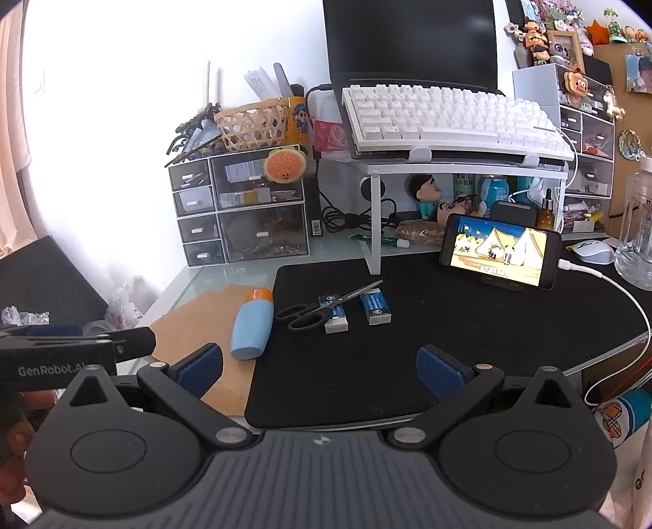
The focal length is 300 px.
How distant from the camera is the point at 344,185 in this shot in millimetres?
587

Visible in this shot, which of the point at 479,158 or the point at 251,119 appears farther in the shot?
the point at 251,119

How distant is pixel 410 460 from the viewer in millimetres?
47

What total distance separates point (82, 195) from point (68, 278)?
22.5 cm

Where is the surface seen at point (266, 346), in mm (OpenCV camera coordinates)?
(-54, 69, 280)

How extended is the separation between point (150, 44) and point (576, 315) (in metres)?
0.86

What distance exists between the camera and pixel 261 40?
1.457ft

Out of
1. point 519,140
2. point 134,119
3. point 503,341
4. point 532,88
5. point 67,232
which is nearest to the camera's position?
point 503,341

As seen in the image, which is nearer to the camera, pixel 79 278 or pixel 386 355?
pixel 386 355

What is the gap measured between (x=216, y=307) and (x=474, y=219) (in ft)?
1.15

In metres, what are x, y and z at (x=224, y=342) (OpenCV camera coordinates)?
(-0.099, 0.069, 0.289)

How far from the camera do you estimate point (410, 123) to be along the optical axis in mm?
320

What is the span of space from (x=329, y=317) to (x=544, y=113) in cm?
46.7

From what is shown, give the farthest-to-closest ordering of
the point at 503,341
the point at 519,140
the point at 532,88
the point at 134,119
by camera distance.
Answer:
the point at 134,119, the point at 532,88, the point at 519,140, the point at 503,341

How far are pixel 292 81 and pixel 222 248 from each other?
13.46 inches

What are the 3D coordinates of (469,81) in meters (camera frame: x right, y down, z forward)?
(0.280, -0.369, 0.437)

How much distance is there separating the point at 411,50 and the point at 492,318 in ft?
1.52

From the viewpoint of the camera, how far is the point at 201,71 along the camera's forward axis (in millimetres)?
464

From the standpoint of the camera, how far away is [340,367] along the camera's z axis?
24.7 cm

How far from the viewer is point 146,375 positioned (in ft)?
0.25

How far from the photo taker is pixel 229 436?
55 millimetres

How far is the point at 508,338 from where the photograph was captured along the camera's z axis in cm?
24.3

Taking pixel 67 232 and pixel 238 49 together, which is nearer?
pixel 238 49
